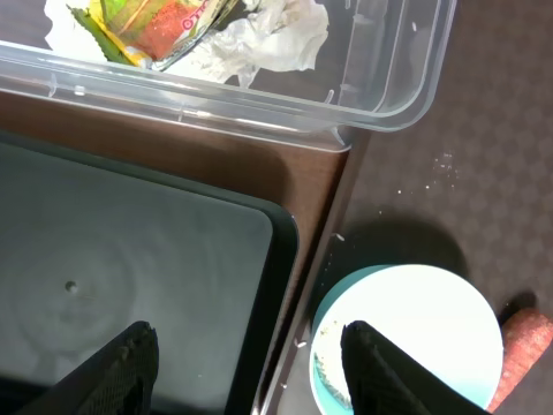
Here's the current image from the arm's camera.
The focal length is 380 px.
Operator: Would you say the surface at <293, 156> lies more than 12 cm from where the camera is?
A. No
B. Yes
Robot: B.
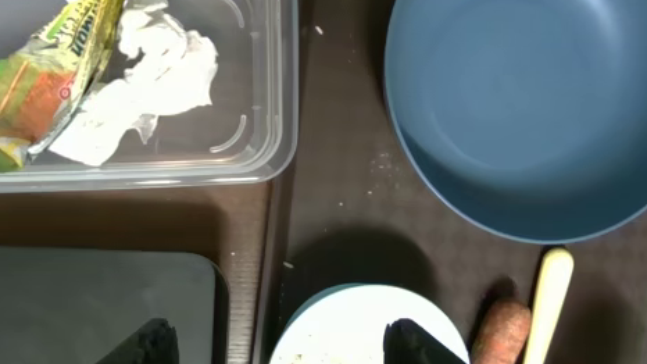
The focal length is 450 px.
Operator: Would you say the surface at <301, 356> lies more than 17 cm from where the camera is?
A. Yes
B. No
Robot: A.
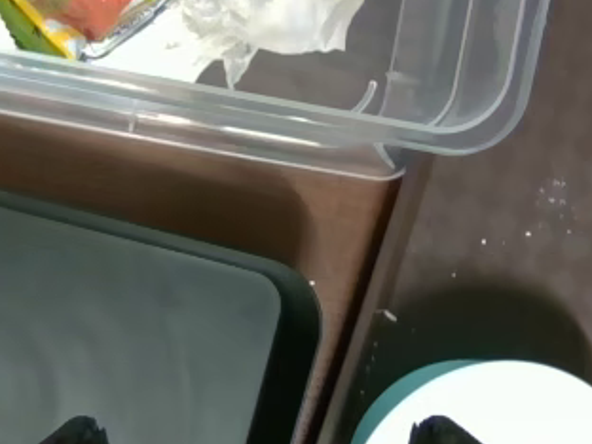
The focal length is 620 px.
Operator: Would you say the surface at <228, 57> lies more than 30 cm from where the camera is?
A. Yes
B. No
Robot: B.
